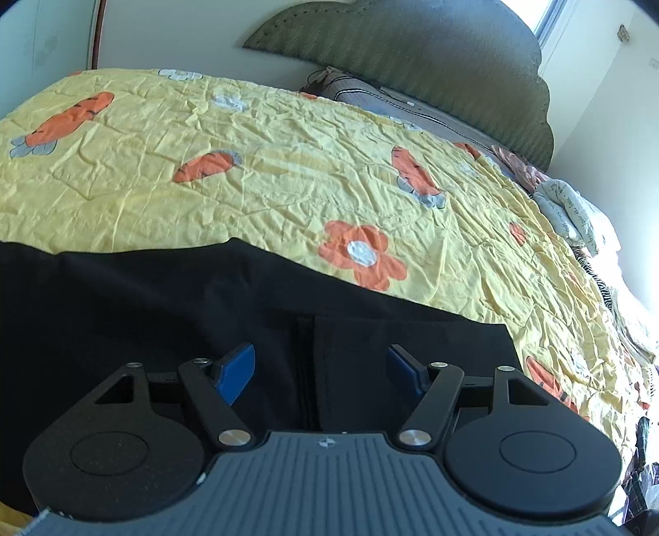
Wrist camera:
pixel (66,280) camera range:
0.164 m
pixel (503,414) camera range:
0.062 m
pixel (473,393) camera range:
0.084 m
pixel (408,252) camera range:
0.356 m
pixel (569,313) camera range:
0.418 m
